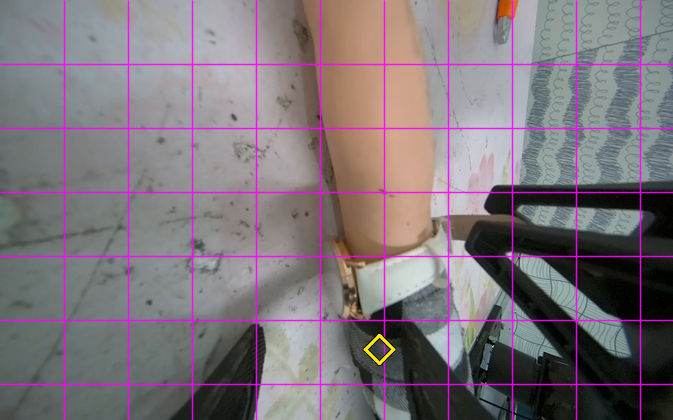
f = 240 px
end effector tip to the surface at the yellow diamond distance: 2.2cm
